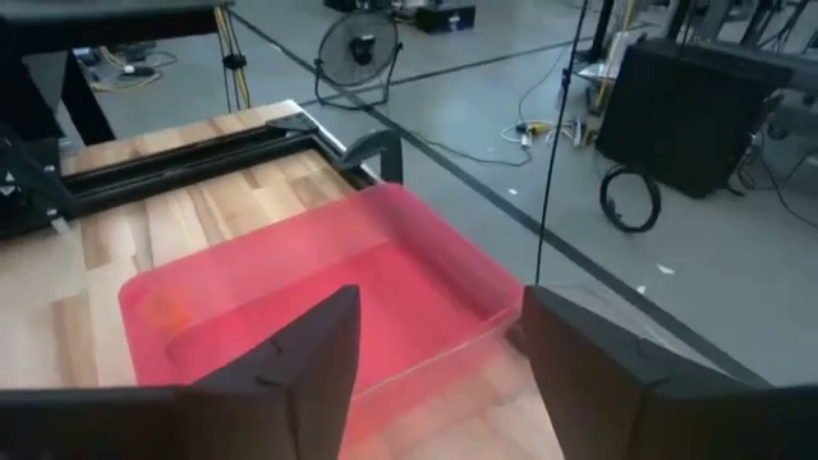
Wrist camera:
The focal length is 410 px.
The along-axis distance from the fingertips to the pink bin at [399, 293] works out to 24.8 cm.
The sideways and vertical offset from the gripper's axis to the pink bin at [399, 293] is 1.7 cm left and 13.3 cm down.
